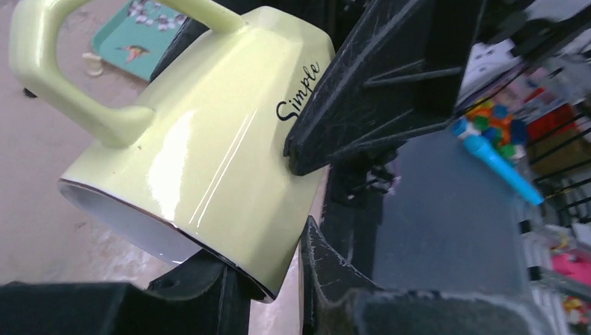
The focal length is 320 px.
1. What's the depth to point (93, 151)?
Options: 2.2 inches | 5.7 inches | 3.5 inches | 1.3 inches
3.5 inches
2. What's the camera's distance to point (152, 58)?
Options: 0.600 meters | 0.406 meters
0.600 meters
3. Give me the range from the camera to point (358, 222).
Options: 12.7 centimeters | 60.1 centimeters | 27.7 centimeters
60.1 centimeters
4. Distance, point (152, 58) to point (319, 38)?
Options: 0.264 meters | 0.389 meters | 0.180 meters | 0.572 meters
0.572 meters
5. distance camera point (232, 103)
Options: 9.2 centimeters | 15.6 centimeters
9.2 centimeters
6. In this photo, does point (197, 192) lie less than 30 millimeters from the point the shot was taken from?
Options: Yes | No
No
